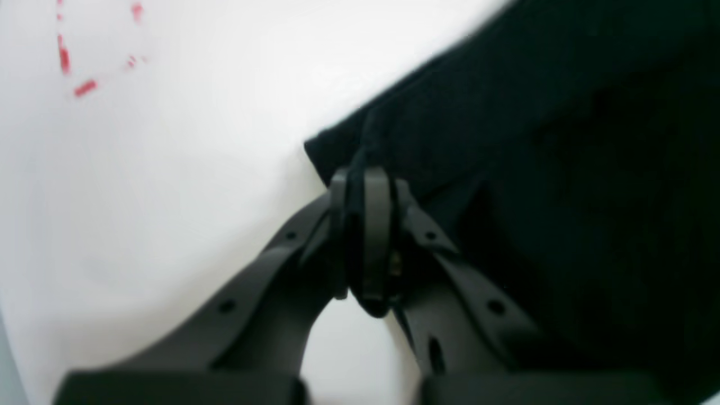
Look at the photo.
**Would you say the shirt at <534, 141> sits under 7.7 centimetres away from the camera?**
nope

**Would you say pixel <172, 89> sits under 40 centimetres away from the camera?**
yep

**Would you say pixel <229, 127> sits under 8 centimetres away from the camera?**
nope

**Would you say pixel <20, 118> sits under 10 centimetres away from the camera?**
nope

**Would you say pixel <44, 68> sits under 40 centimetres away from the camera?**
yep

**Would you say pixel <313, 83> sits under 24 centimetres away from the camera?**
yep

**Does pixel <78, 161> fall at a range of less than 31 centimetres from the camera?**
yep

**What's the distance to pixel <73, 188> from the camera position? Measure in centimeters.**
22.0

